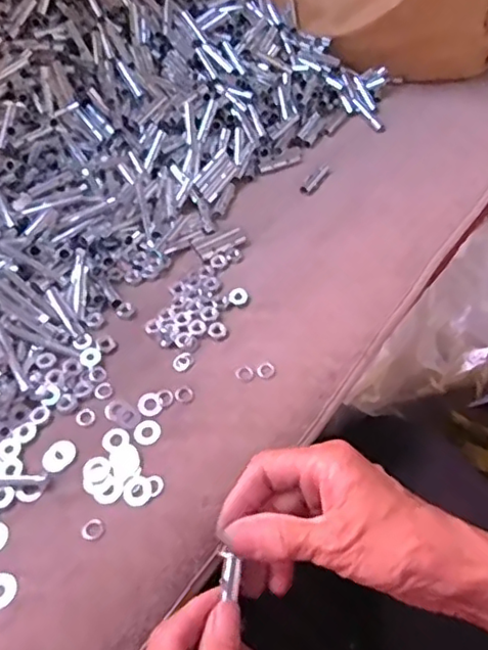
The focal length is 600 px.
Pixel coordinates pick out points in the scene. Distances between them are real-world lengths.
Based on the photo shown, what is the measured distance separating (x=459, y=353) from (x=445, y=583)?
0.775 feet

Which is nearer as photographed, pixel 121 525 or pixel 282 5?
pixel 121 525

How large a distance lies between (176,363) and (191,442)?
2.48 inches

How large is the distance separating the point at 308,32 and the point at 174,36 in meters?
0.144

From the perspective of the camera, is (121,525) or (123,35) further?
(123,35)

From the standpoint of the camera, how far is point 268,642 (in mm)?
623

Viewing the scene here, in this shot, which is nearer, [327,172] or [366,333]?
[366,333]

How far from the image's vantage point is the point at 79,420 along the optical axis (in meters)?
0.404

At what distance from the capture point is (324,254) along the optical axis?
0.482m

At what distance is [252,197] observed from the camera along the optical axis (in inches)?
20.82

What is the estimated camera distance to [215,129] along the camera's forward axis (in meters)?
0.557

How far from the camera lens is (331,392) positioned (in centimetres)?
42.3

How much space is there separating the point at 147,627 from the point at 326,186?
372 mm

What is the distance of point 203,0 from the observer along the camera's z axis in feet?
1.942

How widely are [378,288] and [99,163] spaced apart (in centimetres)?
27.0

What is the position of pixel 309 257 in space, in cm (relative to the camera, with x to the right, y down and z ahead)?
(5.3, -5.6, 48.2)

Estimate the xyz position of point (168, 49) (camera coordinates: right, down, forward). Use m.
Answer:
(-0.076, -0.278, 0.573)

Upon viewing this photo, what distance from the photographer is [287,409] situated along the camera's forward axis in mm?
415

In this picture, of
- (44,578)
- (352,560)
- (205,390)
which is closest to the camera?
(352,560)

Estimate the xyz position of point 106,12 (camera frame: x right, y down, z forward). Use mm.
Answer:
(-137, -312, 562)

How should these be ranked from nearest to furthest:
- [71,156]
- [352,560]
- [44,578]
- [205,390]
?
1. [352,560]
2. [44,578]
3. [205,390]
4. [71,156]

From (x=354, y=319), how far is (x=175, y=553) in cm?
20.1

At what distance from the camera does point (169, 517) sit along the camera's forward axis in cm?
36.9
